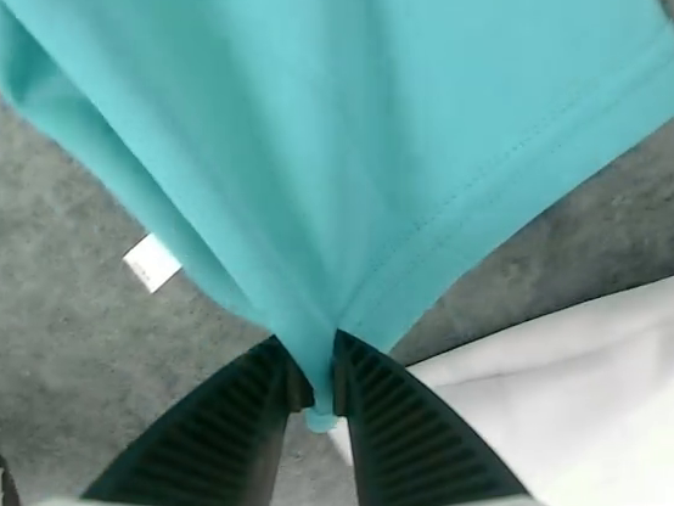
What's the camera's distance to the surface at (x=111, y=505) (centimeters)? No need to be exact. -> 7 cm.
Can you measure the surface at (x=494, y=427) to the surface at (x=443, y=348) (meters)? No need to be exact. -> 0.03 m.
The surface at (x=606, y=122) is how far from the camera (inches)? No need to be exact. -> 6 in.
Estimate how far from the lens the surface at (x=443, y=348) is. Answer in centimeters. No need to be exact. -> 20 cm.
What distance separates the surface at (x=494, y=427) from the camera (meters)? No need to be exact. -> 0.19 m.
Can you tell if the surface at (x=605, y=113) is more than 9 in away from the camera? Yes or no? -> No.
